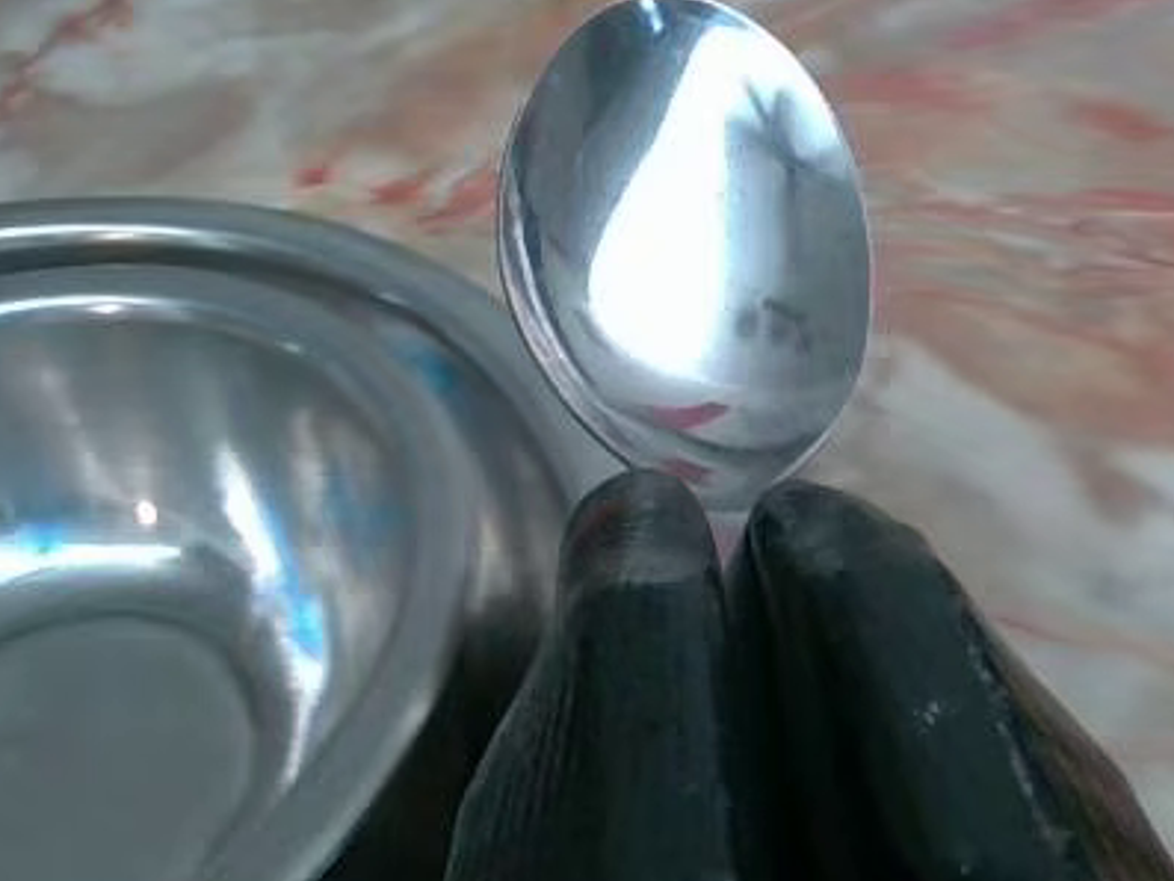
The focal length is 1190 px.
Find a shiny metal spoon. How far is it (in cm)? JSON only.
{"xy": [681, 193], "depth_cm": 12.6}
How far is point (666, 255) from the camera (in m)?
0.127
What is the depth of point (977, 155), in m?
0.256
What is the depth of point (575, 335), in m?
0.132
